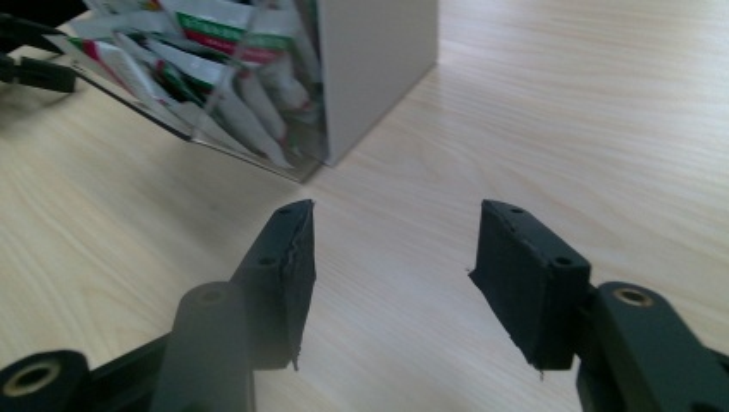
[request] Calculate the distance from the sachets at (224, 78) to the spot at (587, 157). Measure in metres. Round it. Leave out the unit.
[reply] 0.20
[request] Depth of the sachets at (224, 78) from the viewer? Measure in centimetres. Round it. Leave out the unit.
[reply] 16
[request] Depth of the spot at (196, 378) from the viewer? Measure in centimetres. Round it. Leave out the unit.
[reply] 5
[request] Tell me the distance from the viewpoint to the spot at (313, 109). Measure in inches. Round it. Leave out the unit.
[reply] 8
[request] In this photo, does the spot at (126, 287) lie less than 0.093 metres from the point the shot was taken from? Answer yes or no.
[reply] No.
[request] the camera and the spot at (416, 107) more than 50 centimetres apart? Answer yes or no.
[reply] No.
